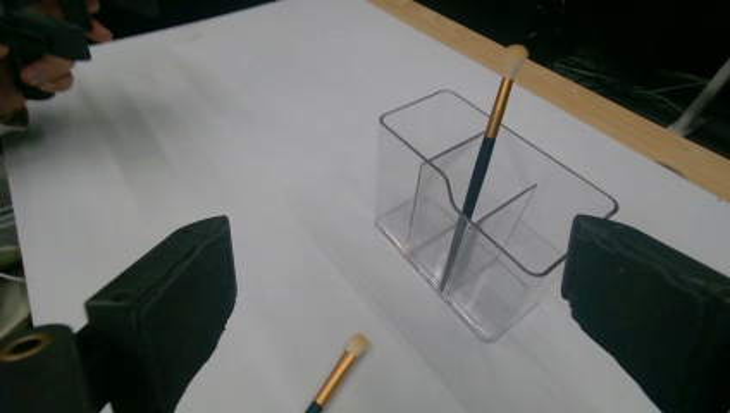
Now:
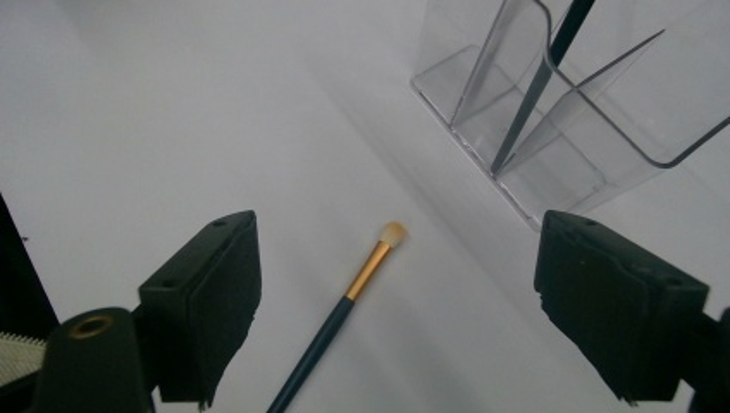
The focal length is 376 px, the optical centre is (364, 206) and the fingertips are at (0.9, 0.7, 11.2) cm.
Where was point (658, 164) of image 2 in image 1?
[535, 274]
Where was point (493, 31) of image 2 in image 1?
[418, 188]
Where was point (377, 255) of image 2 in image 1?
[343, 364]
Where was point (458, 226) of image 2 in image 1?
[415, 337]
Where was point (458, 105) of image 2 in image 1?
[408, 238]
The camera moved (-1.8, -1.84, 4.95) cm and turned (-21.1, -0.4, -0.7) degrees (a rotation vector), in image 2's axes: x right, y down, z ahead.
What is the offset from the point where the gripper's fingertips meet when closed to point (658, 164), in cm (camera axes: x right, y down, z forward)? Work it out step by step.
In image 1: (535, 274)
Lens distortion: small
Corrected for the turn = (535, 274) rotated by (21.1, 0.4, 0.7) degrees = (538, 136)
Disparity in x = 538 - 658 = -120 px
Pixels from centre = 538 - 364 = 174 px
Depth = (focal length * move right - pixels from centre * move ahead) / disparity = (376 * (-1.8) - 174 * 4.95) / (-120) = (-676.8 - 861.3) / (-120) = -1538.1 / (-120) = 12.8 cm
Right of the camera = (x - centre x) * depth / focal length = (658 - 364) * 12.8 / 376 = 10.0 cm
Down from the camera = (y - centre y) * depth / focal length = (164 - 206) * 12.8 / 376 = -1.4 cm
Offset = (right, down, depth) - fingertips = (10.0, -1.4, 12.8) - (0.9, 0.7, 11.2) = (9.1, -2.1, 1.6) cm
Between the fingers? no
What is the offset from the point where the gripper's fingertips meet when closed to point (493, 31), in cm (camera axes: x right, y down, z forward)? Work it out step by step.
In image 1: (418, 188)
Lens distortion: small
Corrected for the turn = (418, 188) rotated by (21.1, 0.4, 0.7) degrees = (427, 41)
Disparity in x = 427 - 493 = -66 px
Pixels from centre = 427 - 364 = 63 px
Depth = (focal length * move right - pixels from centre * move ahead) / disparity = (376 * (-1.8) - 63 * 4.95) / (-66) = (-676.8 - 311.85) / (-66) = -988.65 / (-66) = 15.0 cm
Right of the camera = (x - centre x) * depth / focal length = (493 - 364) * 15.0 / 376 = 5.1 cm
Down from the camera = (y - centre y) * depth / focal length = (31 - 206) * 15.0 / 376 = -7.0 cm
Offset = (right, down, depth) - fingertips = (5.1, -7.0, 15.0) - (0.9, 0.7, 11.2) = (4.2, -7.7, 3.8) cm
Between the fingers? no
